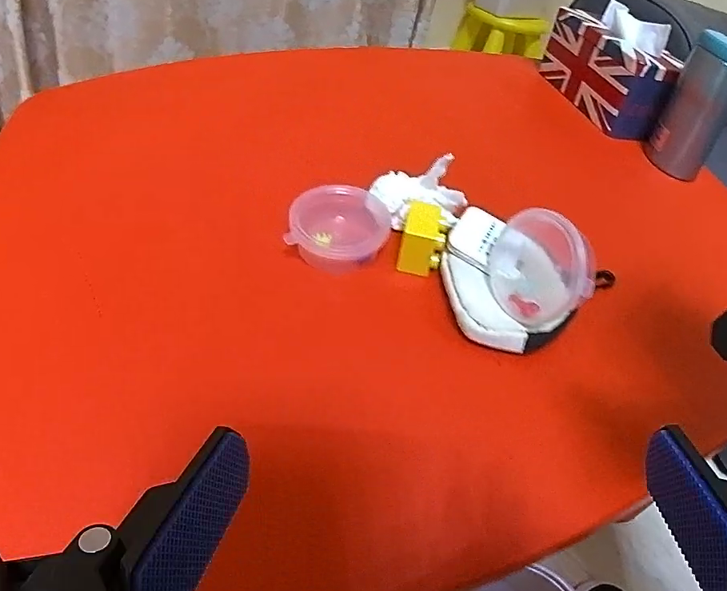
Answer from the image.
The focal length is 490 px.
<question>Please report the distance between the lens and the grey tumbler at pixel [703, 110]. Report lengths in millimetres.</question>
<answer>365 millimetres.</answer>
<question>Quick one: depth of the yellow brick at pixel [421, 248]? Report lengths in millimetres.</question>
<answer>277 millimetres.</answer>
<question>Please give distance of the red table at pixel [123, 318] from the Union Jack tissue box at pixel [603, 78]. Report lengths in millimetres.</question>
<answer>491 millimetres.</answer>
